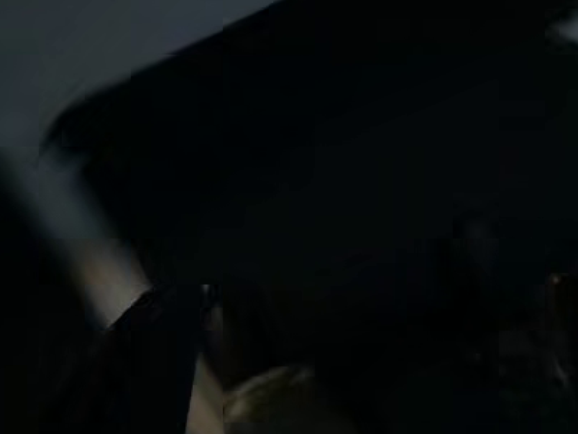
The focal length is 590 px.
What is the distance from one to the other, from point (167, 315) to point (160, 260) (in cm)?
53.2

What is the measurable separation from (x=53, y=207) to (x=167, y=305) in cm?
55.2

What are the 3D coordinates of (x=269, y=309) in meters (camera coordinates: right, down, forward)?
(-0.019, 0.098, 0.615)

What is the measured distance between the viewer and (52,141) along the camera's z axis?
60.4 cm

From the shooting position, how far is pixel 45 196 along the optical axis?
60.2cm

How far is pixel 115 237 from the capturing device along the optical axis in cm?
60.8

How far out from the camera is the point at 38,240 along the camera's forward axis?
0.602m

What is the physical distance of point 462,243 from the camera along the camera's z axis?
0.636m

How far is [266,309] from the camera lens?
0.615 meters

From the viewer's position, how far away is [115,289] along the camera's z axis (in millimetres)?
610

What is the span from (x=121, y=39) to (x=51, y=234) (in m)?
0.216

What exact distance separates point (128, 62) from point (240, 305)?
281mm

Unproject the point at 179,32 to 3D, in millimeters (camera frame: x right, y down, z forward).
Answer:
(-115, -197, 619)

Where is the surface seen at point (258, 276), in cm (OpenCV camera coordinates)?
(-3.1, 6.3, 61.7)

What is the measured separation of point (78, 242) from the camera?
0.606 meters

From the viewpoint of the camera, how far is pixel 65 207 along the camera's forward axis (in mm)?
605
